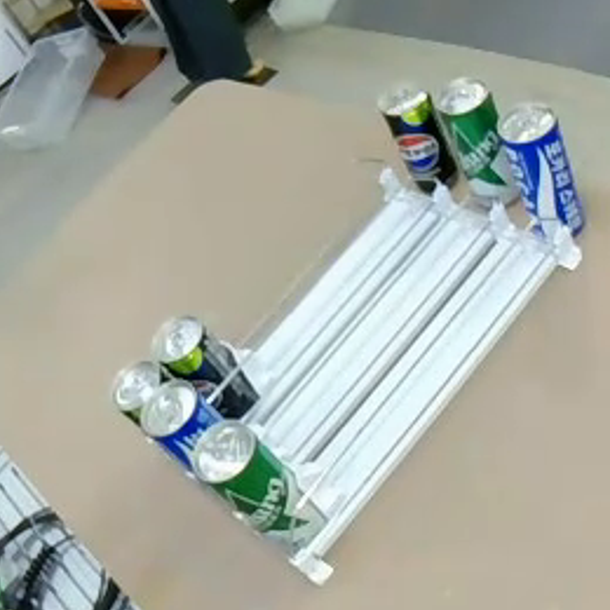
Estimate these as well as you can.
Side to side, the width of the green can at (x=238, y=468) is about 4.7 cm.
The green can at (x=238, y=468) is at a depth of 60.6 cm.
